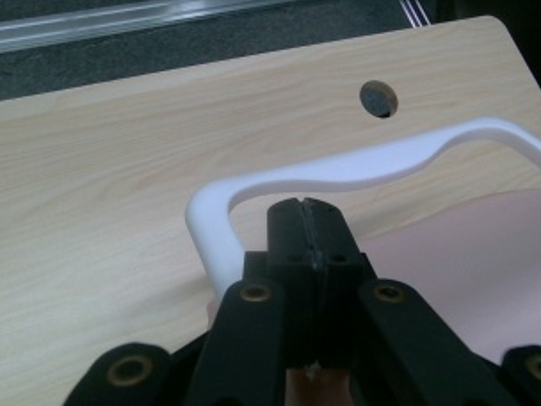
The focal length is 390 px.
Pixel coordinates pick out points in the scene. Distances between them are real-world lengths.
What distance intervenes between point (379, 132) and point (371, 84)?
0.066 meters

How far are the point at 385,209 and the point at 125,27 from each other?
3.286 ft

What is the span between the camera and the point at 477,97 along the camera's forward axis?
1.623ft

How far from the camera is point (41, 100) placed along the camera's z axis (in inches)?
13.93

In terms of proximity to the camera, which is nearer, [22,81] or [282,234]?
[282,234]

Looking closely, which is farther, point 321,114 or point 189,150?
point 321,114

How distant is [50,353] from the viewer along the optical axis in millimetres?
301

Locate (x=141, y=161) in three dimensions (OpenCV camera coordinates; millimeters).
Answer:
(-122, -39, 362)

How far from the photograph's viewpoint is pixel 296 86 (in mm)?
428

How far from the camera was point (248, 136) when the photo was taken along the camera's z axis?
1.303ft

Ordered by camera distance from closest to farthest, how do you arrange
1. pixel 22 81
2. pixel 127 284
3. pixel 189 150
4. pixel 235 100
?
pixel 127 284
pixel 189 150
pixel 235 100
pixel 22 81

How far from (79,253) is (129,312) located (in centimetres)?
6.6

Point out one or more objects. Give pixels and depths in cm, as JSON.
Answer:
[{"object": "white handle", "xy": [349, 171], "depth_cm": 18.8}]

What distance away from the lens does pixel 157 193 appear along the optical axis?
1.175 feet

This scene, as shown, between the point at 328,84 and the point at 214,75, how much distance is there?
0.129 m

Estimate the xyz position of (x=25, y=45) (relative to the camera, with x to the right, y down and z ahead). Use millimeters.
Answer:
(-649, -418, 1009)

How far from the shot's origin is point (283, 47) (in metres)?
1.249

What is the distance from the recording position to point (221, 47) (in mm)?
1183
